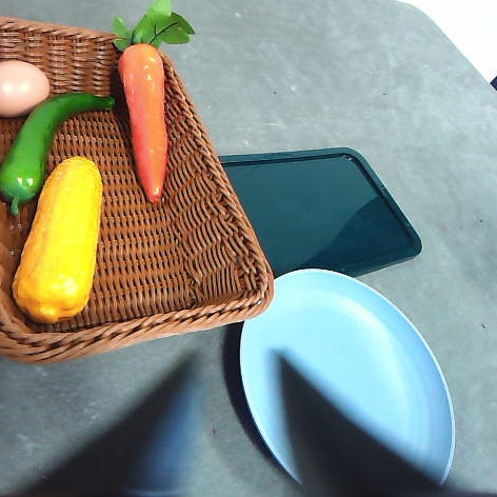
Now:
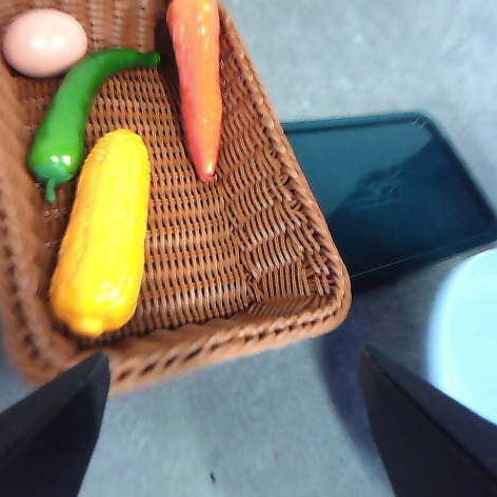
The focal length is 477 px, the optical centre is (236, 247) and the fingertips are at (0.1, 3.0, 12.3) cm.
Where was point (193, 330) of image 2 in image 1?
[138, 319]
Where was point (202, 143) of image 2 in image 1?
[150, 170]
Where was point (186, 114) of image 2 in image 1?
[136, 146]
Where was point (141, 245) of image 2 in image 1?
[93, 249]
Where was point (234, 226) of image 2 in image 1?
[178, 240]
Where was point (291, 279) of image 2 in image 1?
[226, 280]
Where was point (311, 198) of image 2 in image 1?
[241, 212]
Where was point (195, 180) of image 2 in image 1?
[144, 202]
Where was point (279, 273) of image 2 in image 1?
[216, 276]
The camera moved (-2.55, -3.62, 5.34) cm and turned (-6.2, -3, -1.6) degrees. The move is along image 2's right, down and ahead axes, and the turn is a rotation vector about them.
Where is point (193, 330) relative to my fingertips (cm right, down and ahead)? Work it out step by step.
Same point in image 1: (138, 319)
Lens distortion: small
Without the rotation = (138, 319) rotated by (6.2, 3, 1.6) degrees = (163, 264)
Disparity in y = 264 - 330 = -66 px
Pixels from centre = 264 - 247 = 17 px
Depth = (focal length * move down - pixels from centre * move ahead) / disparity = (477 * (-3.62) - 17 * 5.34) / (-66) = (-1726.74 - 90.78) / (-66) = -1817.52 / (-66) = 27.5 cm
Right of the camera = (x - centre x) * depth / focal length = (193 - 236) * 27.5 / 477 = -2.5 cm
Down from the camera = (y - centre y) * depth / focal length = (330 - 247) * 27.5 / 477 = 4.8 cm
From the fingertips = (right, down, depth) - fingertips = (-2.5, 4.8, 27.5) - (0.1, 3.0, 12.3) = (-2.6, 1.8, 15.2) cm
Is that point where the fingertips would close? no
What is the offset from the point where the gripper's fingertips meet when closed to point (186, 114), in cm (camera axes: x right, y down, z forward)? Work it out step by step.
Same point in image 1: (136, 146)
Lens distortion: small
Without the rotation = (136, 146) rotated by (6.2, 3, 1.6) degrees = (163, 89)
Disparity in y = 89 - 114 = -25 px
Pixels from centre = 89 - 247 = -158 px
Depth = (focal length * move down - pixels from centre * move ahead) / disparity = (477 * (-3.62) - (-158) * 5.34) / (-25) = (-1726.74 - (-843.72)) / (-25) = -883.02 / (-25) = 35.3 cm
Right of the camera = (x - centre x) * depth / focal length = (186 - 236) * 35.3 / 477 = -3.7 cm
Down from the camera = (y - centre y) * depth / focal length = (114 - 247) * 35.3 / 477 = -9.8 cm
From the fingertips = (right, down, depth) - fingertips = (-3.7, -9.8, 35.3) - (0.1, 3.0, 12.3) = (-3.8, -12.8, 23.0) cm
Is that point where the fingertips would close? no
